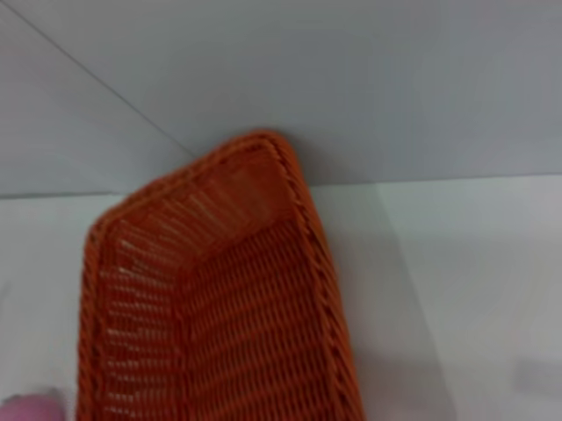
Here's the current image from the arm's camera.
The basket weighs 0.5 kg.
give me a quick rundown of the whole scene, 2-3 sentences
A reddish-orange woven basket sits on a white surface in front of plain light grey panels, and the part of it in view looks empty. A blurry pink object is partly visible in the bottom left corner.
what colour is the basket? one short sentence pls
The basket is reddish-orange.
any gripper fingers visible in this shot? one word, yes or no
No
What's the z-distance of the orange basket near column 229, row 299 from the camera? Measure in inches. No need to be exact. Just the number.
18
camera distance: pixel column 54, row 48 less than pixel column 159, row 229?
yep
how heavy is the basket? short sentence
The basket weighs 0.5 kg.
